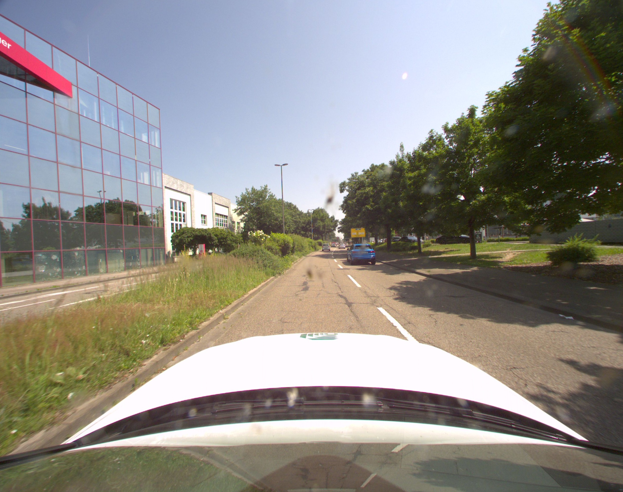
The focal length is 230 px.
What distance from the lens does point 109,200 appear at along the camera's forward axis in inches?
864

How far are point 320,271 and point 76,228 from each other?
69.0 ft

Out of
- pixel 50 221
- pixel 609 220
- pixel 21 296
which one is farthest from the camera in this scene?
pixel 609 220

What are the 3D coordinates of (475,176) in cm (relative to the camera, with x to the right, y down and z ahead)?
(591, -249, 862)

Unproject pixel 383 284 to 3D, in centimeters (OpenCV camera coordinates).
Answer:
(253, 146, 874)

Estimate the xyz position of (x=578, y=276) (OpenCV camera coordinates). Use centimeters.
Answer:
(849, 101, 755)

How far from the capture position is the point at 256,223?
58922 millimetres

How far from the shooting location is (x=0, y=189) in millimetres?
15514

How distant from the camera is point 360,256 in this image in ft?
52.8

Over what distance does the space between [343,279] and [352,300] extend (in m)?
3.48

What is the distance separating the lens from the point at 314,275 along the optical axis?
1156 cm

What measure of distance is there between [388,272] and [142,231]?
1001 inches

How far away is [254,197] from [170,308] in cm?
5235

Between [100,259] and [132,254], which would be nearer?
[100,259]

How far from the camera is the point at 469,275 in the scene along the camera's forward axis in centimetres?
919

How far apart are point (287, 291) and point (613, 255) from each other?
1480 cm

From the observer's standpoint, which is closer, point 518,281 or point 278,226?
point 518,281

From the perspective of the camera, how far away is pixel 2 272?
1539 centimetres

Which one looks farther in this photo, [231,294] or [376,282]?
[376,282]

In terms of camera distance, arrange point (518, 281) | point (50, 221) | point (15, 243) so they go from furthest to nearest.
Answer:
point (50, 221) → point (15, 243) → point (518, 281)

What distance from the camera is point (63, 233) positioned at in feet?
60.3

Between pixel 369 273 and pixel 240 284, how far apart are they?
6.75 m

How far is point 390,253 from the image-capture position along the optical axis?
85.7 ft
